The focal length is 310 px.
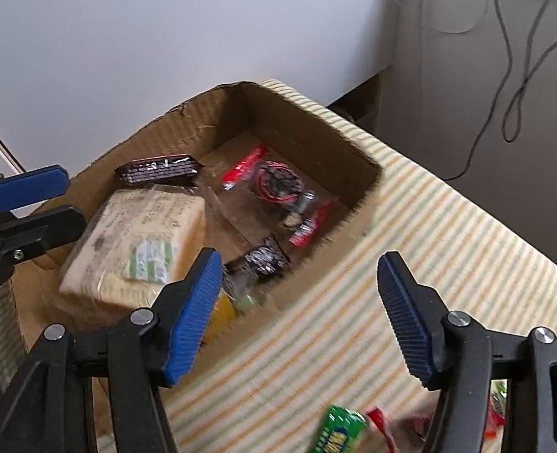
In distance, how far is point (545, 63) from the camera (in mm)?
285

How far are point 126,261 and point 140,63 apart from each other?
0.652 feet

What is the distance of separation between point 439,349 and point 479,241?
18.8 cm

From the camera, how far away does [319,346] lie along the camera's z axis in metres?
0.20

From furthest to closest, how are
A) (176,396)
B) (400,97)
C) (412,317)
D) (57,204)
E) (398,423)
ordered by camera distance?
(400,97), (57,204), (176,396), (398,423), (412,317)

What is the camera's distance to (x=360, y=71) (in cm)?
49.5

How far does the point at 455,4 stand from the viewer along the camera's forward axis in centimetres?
34.6

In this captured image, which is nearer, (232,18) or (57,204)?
(57,204)

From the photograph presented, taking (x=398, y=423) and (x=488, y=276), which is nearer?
(x=398, y=423)

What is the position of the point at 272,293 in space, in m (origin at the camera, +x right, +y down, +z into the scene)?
(-0.003, 0.033, 0.153)

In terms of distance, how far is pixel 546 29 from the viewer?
249 millimetres

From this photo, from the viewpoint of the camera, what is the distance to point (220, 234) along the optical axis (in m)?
0.24

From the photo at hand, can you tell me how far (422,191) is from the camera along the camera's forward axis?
24.1 cm

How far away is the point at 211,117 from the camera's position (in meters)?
0.27

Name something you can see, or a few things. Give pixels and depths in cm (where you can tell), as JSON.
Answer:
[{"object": "cardboard box", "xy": [349, 152], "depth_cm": 20.0}, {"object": "striped cloth", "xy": [474, 242], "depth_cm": 21.1}, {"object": "small green candy", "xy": [335, 441], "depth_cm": 15.8}, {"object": "red-ended packet", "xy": [277, 183], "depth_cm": 22.0}, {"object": "blurred red wrapper", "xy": [390, 441]}, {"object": "chocolate bar", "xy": [158, 170], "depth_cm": 22.7}]

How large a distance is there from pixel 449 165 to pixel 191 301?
2.091 ft

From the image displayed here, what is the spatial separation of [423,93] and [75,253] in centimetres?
60.8

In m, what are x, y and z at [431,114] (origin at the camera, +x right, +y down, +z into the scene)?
(0.304, -0.214, 0.541)
